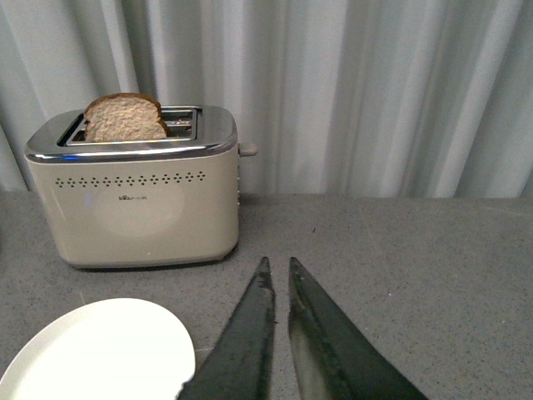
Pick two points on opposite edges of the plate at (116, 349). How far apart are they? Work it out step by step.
Actual size ~ 17.6 cm
Opposite edges: (22, 349), (193, 349)
Size in the image = 193 - 22 = 171 px
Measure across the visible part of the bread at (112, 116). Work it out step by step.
Actual size ~ 8.8 cm
Opposite edges: (85, 118), (160, 115)
Size in the image = sqrt((160 - 85)**2 + (118 - 115)**2) = 75 px
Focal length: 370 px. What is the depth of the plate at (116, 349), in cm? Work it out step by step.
Distance from the camera = focal length * actual size / size in the image = 370 * 17.6 / 171 = 38.1 cm
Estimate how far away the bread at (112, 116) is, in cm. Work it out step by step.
Distance from the camera = focal length * actual size / size in the image = 370 * 8.8 / 75 = 43.4 cm
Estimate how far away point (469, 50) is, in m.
0.555
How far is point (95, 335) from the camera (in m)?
0.406
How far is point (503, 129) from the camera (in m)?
0.620
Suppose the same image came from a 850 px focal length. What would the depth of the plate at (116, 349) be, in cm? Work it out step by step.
Distance from the camera = focal length * actual size / size in the image = 850 * 17.6 / 171 = 87.5 cm
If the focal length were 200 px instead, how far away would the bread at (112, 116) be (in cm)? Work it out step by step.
Distance from the camera = focal length * actual size / size in the image = 200 * 8.8 / 75 = 23.5 cm
